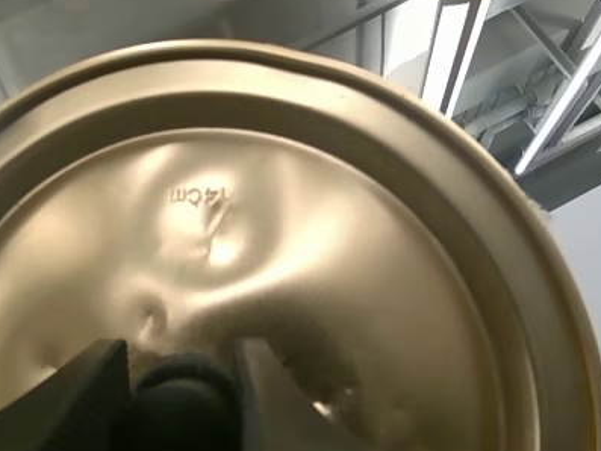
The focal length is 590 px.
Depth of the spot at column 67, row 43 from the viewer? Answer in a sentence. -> The depth is 1.76 metres.
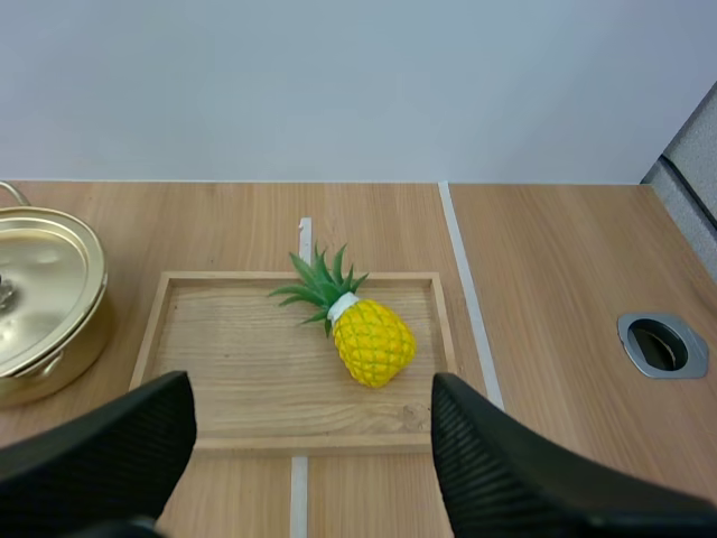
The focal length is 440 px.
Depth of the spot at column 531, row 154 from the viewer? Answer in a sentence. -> The depth is 0.50 metres.
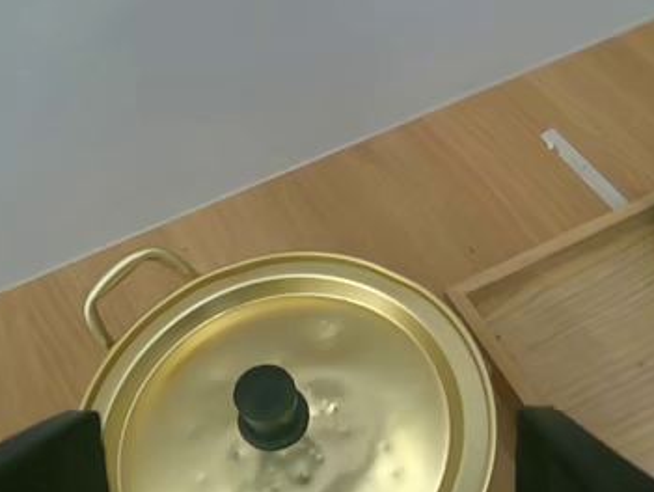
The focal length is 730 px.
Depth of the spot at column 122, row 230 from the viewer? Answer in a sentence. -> The depth is 0.45 metres.
